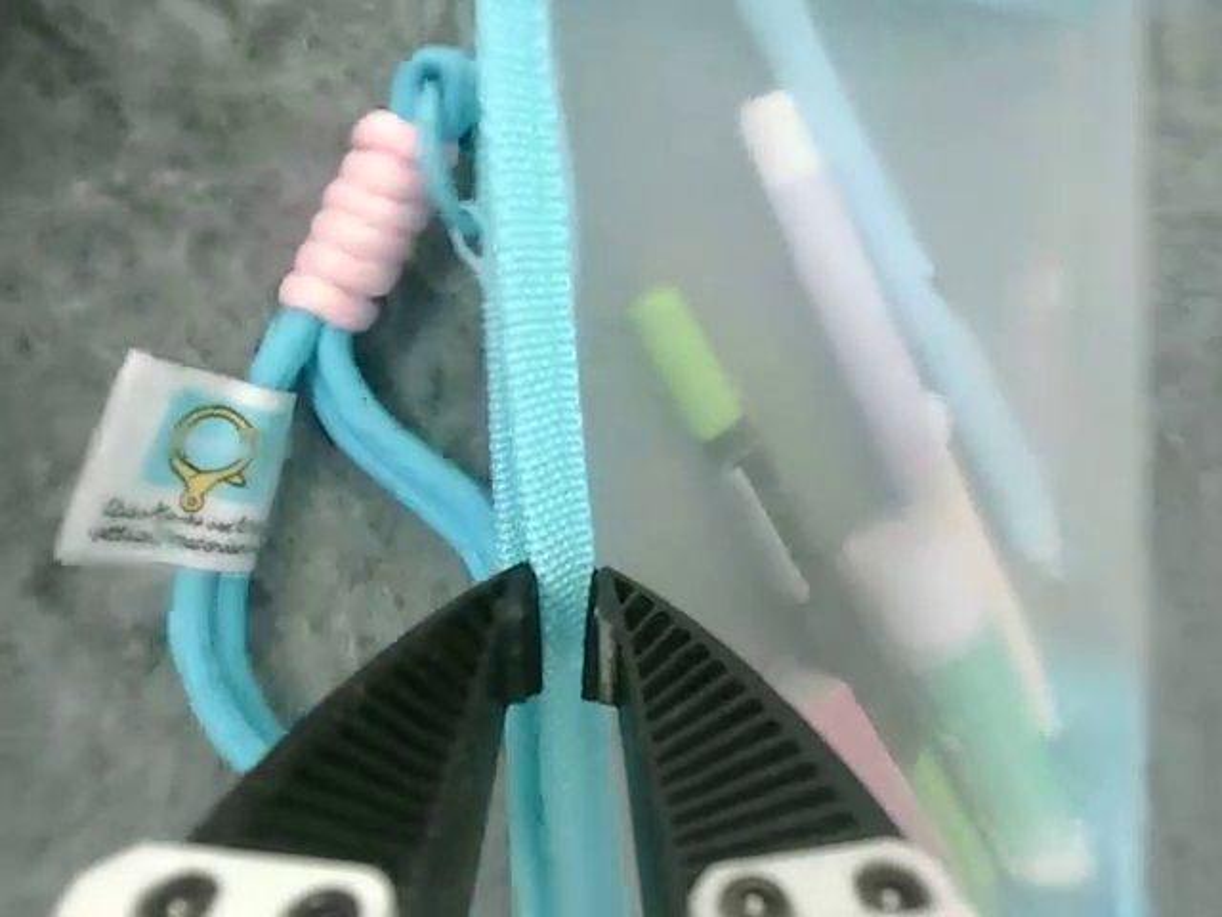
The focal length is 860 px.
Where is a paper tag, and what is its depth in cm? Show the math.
Position in the image: (176, 488)
Edges: (154, 561), (206, 373)
Size in the image = √((206 - 154)² + (561 - 373)²) = 195 px
Actual size ≈ 3.2 cm
Depth = focal length × actual size / size in the image = 860 × 3.2 / 195 = 14.1 cm
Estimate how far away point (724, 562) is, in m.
0.169
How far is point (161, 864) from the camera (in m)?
0.072
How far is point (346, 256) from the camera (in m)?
0.138
